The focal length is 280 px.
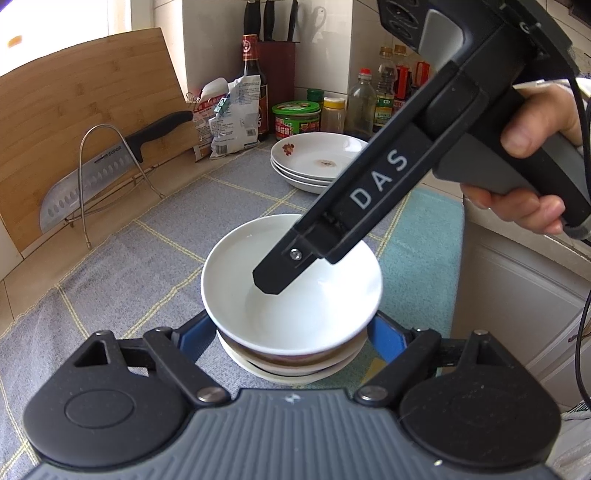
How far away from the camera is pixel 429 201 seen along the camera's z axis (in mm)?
401

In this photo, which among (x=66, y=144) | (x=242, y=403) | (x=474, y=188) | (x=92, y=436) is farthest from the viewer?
(x=66, y=144)

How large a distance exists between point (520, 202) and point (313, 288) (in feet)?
0.463

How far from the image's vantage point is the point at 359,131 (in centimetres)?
58.7

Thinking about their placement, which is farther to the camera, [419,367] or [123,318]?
[123,318]

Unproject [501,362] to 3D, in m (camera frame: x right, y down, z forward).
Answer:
(0.069, 0.038, 0.065)

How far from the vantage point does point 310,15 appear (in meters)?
0.475

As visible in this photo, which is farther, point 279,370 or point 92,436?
point 279,370

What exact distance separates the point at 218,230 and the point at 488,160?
30.6 cm

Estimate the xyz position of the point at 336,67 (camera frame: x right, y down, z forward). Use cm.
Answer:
(10.3, -41.9, 53.7)

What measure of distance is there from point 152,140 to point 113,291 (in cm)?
24.2

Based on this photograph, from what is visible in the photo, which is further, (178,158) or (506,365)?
(178,158)

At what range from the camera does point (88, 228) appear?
346 mm

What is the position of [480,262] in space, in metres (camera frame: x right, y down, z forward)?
(0.421, 0.034, 0.510)

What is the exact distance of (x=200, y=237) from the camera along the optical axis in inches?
13.00

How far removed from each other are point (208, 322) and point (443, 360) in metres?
0.108

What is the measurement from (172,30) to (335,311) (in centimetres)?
60.7

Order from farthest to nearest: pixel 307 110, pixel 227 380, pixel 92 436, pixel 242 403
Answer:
pixel 307 110, pixel 227 380, pixel 242 403, pixel 92 436

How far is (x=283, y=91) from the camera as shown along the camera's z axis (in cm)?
57.6

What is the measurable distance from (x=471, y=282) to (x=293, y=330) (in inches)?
22.29

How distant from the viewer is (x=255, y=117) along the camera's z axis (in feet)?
1.665

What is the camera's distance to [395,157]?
0.234ft

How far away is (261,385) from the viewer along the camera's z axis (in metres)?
0.196
